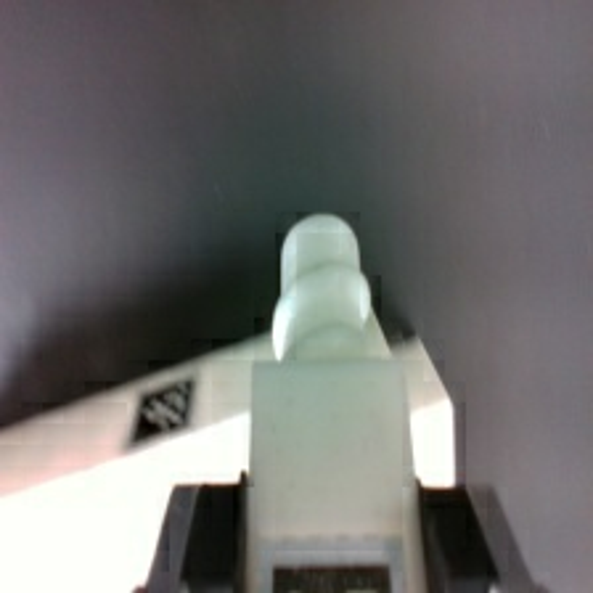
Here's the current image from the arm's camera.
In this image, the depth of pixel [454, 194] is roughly 16.6 centimeters.
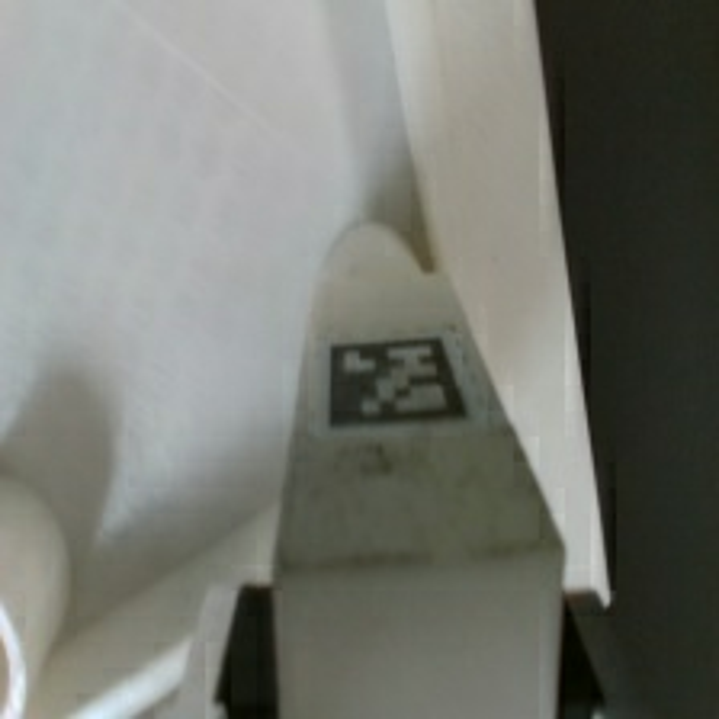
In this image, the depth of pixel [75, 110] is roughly 13.0 centimeters.
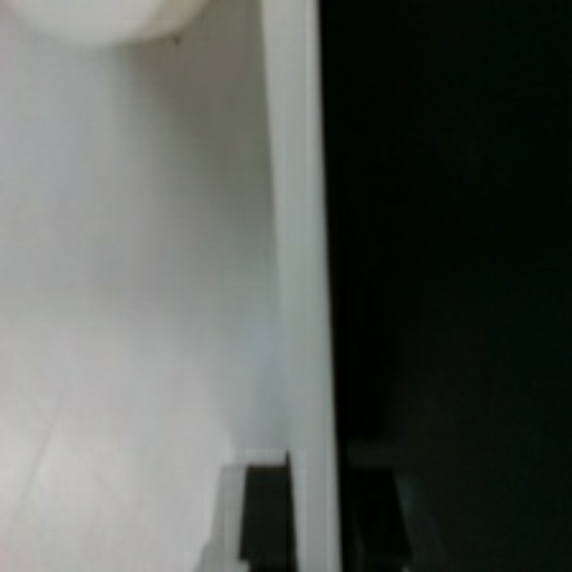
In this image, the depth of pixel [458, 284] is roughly 8.8 centimeters.
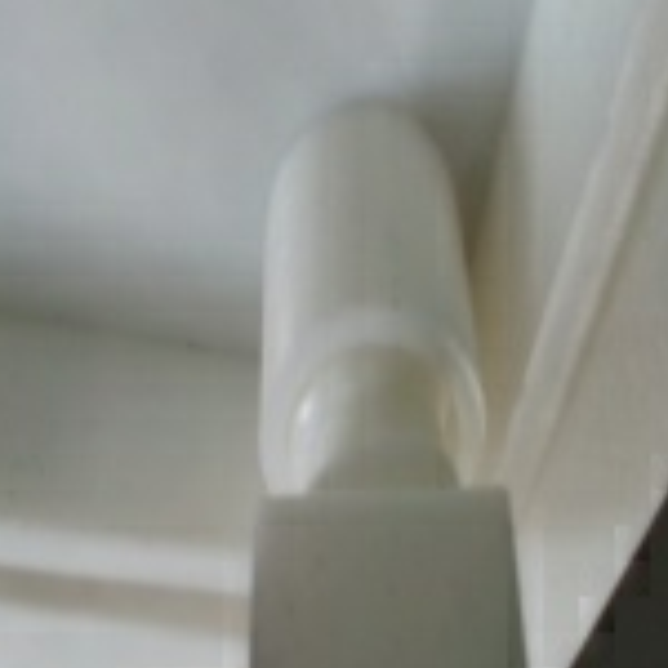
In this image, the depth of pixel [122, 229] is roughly 11.2 centimeters.
